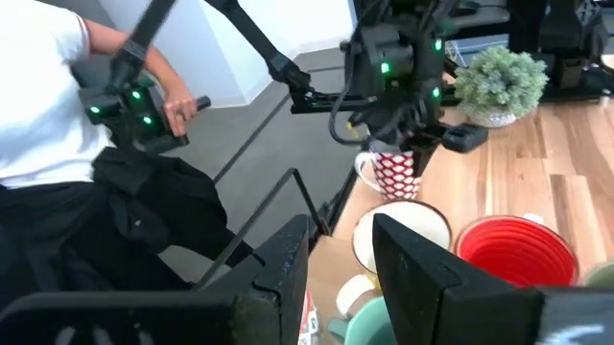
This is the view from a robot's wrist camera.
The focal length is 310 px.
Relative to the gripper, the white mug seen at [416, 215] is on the right.
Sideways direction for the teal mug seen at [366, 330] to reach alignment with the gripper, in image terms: left.
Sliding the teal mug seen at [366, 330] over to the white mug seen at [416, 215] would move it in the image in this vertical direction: up.
